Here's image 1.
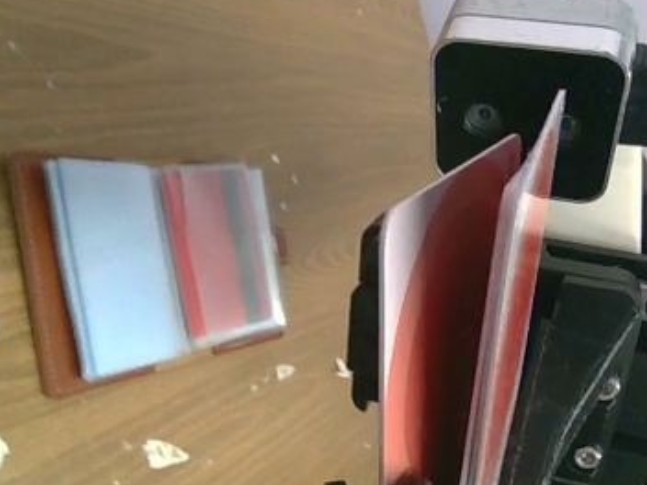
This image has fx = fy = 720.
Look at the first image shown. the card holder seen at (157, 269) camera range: 35.2 cm
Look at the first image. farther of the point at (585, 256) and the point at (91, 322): The point at (91, 322)
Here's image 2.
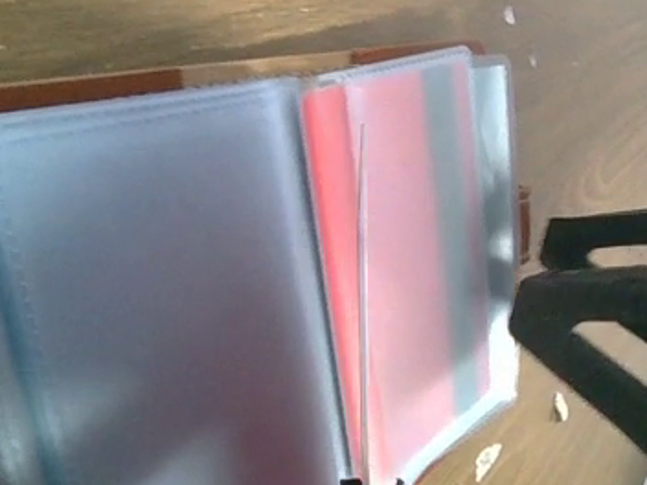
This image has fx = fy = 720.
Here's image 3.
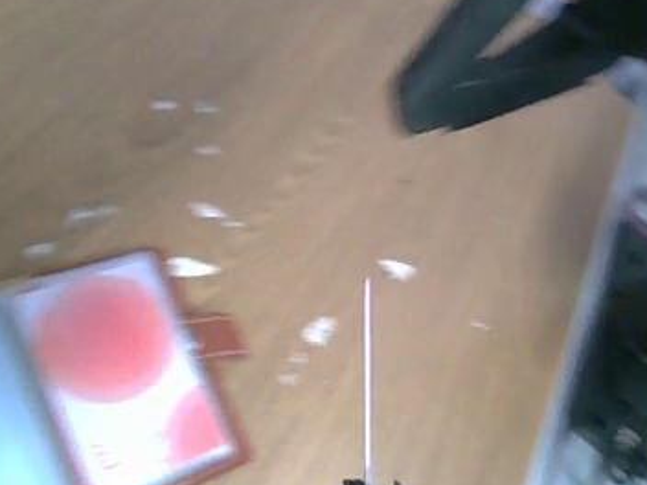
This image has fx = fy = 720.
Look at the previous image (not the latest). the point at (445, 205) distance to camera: 16.2 cm
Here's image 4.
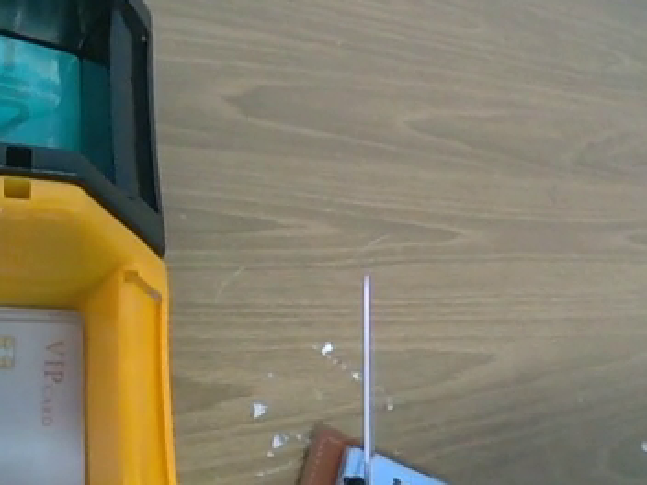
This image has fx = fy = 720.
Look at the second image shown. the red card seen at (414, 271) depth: 15.4 cm
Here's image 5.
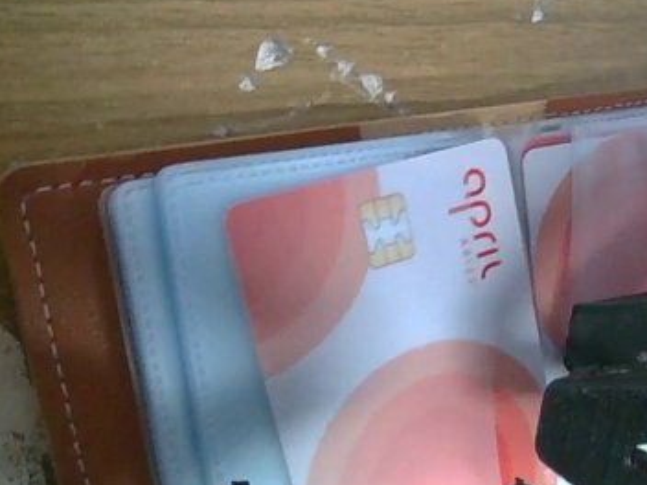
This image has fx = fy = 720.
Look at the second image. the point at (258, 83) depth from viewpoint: 11.9 cm
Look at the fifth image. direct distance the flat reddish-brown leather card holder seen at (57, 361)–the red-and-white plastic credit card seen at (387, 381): 5.2 cm
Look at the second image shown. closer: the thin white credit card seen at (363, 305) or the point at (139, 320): The point at (139, 320)
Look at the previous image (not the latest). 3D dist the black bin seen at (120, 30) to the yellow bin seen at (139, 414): 15.7 cm
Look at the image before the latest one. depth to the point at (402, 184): 39.4 cm
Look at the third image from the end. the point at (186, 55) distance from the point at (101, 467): 22.4 cm
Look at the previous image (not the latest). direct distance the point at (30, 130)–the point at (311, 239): 13.1 cm
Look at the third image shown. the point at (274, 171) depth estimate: 38.9 cm
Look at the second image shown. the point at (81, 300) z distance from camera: 9.4 cm
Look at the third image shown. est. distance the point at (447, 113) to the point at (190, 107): 25.4 cm
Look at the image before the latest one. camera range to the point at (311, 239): 35.0 cm
